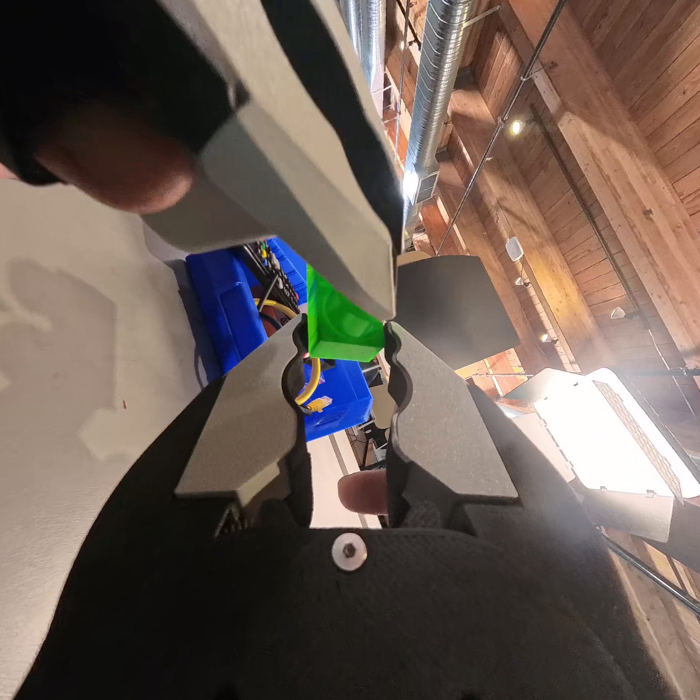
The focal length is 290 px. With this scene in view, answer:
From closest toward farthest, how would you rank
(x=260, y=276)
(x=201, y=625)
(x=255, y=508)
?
1. (x=201, y=625)
2. (x=255, y=508)
3. (x=260, y=276)

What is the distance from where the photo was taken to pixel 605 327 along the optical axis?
3.159 metres

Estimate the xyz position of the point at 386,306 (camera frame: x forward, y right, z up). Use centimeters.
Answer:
(8.8, 1.1, 1.3)

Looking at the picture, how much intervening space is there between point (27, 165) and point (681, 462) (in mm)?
692

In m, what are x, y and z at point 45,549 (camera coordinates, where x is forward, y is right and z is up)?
(0.099, -0.103, -0.067)

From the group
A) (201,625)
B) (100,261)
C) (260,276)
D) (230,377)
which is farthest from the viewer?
(260,276)

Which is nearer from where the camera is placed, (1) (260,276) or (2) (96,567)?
(2) (96,567)

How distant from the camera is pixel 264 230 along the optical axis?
0.074 meters

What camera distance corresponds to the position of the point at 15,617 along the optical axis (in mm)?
86

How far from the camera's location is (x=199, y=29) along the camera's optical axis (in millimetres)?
39

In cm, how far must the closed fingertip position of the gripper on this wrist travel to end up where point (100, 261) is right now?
15.1

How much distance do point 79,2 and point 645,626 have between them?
265.03 inches

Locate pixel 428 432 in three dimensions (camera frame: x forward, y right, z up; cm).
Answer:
(7.8, 2.1, -2.2)

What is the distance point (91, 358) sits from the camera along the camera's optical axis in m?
0.143

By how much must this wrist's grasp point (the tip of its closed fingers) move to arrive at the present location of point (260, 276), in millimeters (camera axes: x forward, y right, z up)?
(118, -81, 52)

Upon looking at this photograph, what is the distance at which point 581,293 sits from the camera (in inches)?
129.33

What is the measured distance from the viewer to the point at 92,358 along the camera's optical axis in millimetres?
143

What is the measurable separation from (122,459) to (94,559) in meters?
0.107

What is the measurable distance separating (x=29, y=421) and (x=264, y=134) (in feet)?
0.444

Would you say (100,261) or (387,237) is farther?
(100,261)

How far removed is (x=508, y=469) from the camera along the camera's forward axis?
6.9cm

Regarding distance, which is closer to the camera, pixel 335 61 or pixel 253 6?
pixel 253 6

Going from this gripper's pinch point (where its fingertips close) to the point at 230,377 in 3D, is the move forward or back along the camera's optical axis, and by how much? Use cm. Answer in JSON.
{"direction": "back", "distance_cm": 5.9}

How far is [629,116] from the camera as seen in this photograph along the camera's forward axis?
7.119ft

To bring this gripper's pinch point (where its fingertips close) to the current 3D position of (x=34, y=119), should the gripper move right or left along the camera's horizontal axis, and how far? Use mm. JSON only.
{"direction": "left", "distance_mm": 50}

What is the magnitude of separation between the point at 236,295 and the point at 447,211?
17.197ft
